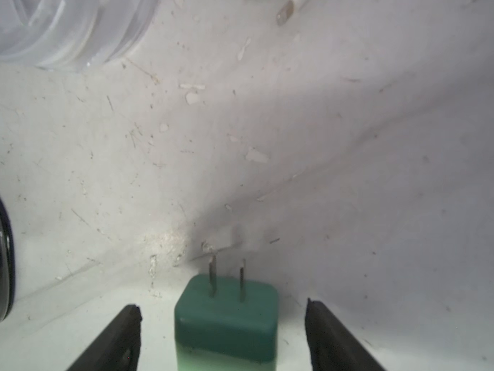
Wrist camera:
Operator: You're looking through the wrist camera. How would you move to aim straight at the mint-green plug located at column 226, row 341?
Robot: right: 1 millimeter, down: 6 millimeters
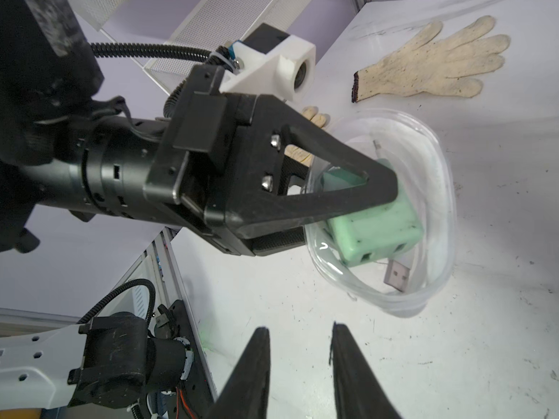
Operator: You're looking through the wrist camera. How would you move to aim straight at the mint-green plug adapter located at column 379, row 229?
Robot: right: 38 millimeters, up: 25 millimeters
